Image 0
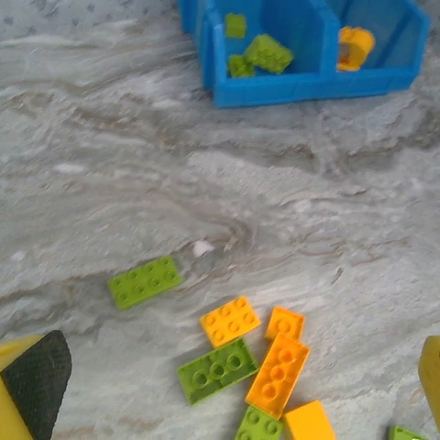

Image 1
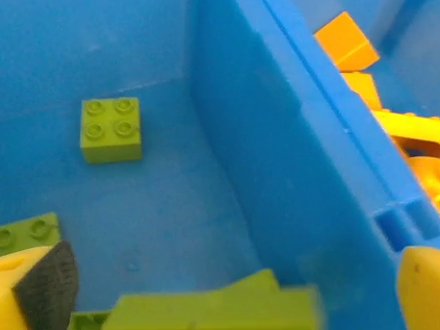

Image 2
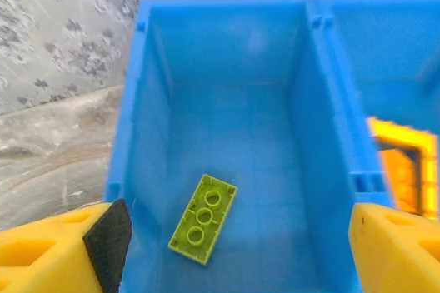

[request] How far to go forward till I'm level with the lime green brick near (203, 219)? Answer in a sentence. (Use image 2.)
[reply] Ignoring sideways offset, the lime green brick near (203, 219) is ahead of the fingertips along the gripper's pointing direction by 13 cm.
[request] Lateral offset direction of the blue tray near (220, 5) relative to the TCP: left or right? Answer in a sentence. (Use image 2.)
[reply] To line up with the blue tray near (220, 5), the gripper must shift left.
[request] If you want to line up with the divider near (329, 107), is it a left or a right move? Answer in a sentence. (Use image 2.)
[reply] The side of the gripper that the divider near (329, 107) is on is the right.
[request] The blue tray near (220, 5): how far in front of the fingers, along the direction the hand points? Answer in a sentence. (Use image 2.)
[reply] Looking down the gripper's axis, the fingertips are behind the blue tray near (220, 5) by 21 cm.
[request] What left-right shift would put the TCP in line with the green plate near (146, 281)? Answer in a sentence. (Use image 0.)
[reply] The side offset from the fingertips to the green plate near (146, 281) works out to 9 cm left.
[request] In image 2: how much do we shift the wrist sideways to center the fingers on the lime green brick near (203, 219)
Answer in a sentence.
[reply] In the left-right direction, the lime green brick near (203, 219) is displaced from the claw by 3 cm left.
